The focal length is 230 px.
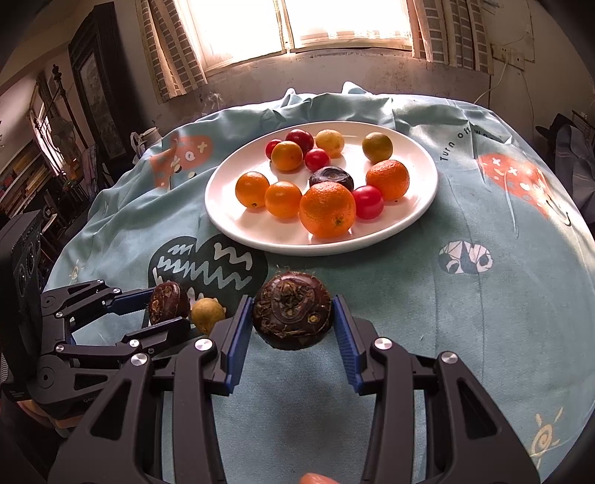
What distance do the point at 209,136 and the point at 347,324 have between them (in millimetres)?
395

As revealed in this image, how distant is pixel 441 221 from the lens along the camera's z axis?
6.94 inches

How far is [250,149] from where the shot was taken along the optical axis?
0.304 meters

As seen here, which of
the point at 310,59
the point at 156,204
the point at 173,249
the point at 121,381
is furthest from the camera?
the point at 310,59

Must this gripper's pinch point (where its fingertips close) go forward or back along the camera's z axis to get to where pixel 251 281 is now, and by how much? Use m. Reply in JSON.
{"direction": "forward", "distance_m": 0.052}

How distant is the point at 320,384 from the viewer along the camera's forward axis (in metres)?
0.121

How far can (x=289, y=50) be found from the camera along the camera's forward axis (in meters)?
0.723

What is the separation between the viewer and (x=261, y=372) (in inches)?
5.28

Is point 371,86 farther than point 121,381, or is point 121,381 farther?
point 371,86

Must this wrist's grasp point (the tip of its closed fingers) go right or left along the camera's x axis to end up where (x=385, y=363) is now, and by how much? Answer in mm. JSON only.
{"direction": "right", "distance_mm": 30}

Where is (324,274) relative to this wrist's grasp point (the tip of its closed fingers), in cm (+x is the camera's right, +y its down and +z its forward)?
(2.1, -1.3, 4.2)

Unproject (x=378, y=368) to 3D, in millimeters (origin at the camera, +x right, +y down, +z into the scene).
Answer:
(29, 44, 68)

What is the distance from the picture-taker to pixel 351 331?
3.35 inches

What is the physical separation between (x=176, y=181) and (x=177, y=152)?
5.8 cm

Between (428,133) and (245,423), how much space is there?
15.88 inches

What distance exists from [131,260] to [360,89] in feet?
1.969

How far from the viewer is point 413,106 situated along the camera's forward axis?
28.4cm

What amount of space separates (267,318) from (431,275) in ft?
0.408

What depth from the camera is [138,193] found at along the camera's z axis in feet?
1.056

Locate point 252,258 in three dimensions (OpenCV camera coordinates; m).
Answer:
(-0.037, 0.014, 0.201)

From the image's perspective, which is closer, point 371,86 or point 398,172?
point 398,172

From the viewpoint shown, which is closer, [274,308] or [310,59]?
[274,308]

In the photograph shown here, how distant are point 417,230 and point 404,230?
0.013 meters

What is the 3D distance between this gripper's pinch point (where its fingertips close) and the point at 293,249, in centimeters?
4.1

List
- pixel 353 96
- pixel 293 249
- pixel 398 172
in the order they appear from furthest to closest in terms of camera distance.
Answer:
pixel 353 96
pixel 398 172
pixel 293 249

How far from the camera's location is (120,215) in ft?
0.939

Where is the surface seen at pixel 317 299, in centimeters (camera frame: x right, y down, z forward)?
(1.1, 2.8, 11.2)
